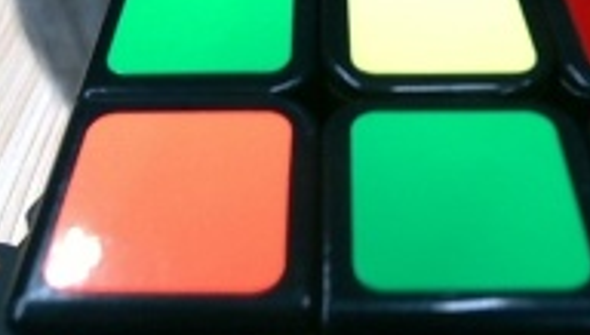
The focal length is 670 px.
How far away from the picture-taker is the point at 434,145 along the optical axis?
0.061 metres

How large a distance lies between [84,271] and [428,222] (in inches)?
1.13

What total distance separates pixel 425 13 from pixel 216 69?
23 millimetres

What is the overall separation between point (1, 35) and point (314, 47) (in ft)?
0.771

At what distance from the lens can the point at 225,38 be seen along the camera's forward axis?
0.231ft

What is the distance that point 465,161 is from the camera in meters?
0.060

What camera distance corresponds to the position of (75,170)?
6.3cm

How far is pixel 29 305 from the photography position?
0.055 metres

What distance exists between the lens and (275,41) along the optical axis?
0.229 ft

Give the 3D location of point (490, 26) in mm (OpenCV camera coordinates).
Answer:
(21, -15, 69)

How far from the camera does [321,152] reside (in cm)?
6.2

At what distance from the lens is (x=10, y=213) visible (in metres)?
0.227

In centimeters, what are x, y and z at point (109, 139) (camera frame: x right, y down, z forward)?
(-1.7, -0.3, 6.4)

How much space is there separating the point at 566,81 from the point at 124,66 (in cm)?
4.5

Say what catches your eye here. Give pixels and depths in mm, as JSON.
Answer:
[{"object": "puzzle cube", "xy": [465, 139], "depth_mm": 61}]
